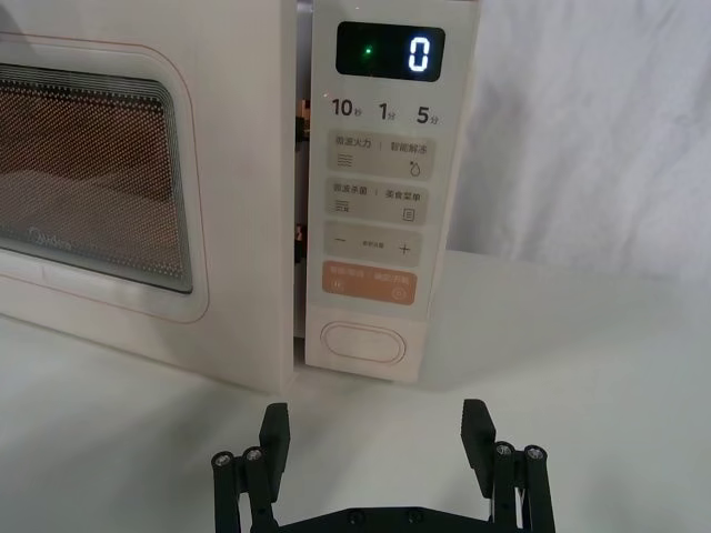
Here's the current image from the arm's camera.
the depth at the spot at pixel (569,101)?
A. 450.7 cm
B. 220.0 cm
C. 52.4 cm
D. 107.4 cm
C. 52.4 cm
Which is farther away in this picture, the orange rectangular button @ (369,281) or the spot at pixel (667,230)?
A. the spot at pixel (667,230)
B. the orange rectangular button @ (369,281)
A. the spot at pixel (667,230)
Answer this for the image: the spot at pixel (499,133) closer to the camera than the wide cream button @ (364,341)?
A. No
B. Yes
A. No
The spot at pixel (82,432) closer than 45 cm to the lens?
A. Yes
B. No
A. Yes
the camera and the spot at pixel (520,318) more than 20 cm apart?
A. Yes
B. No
A. Yes
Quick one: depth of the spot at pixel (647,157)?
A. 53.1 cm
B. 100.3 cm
A. 53.1 cm
